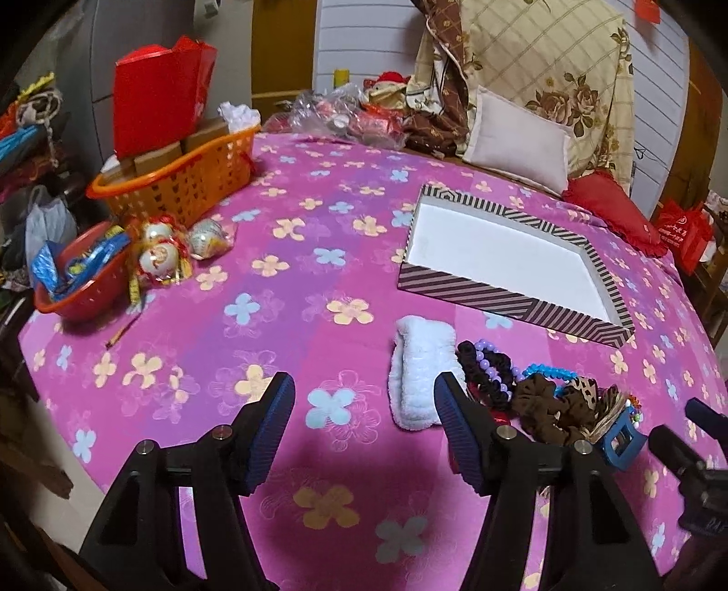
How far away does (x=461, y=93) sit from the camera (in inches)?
29.12

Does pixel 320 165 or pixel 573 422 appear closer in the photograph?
pixel 573 422

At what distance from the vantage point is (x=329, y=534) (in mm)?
136

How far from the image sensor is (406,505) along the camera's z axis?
0.154 metres

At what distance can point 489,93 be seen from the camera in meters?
0.762

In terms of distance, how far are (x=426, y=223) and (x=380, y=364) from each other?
0.249 m

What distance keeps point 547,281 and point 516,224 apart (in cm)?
13.1

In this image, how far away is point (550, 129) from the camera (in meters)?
0.732

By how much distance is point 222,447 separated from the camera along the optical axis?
0.229 ft

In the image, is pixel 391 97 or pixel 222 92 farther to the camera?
pixel 222 92

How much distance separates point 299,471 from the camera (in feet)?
0.546

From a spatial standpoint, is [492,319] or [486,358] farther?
[492,319]

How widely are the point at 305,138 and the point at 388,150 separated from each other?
24.7cm

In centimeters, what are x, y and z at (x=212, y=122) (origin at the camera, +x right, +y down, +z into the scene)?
(-27.7, -33.5, 37.4)

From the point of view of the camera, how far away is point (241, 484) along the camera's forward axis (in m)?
0.063

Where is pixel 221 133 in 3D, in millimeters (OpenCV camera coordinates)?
(-237, -286, 356)

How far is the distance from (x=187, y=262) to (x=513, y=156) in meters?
0.959

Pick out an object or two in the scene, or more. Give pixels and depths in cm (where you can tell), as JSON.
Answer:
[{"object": "red bowl", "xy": [80, 294]}, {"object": "white fluffy band", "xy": [421, 371]}, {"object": "striped box lid", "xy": [510, 298], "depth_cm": 26.1}, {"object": "orange basket", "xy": [182, 182], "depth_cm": 31.0}]
